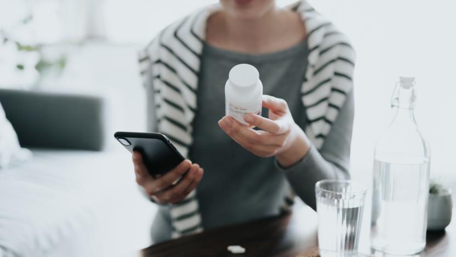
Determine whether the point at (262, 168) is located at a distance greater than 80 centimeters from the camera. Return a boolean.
true

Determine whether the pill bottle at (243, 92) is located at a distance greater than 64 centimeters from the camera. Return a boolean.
true

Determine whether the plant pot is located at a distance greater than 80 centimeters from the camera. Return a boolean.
true

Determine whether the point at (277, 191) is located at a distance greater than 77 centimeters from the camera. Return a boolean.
true

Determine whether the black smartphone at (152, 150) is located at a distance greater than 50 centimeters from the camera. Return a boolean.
true

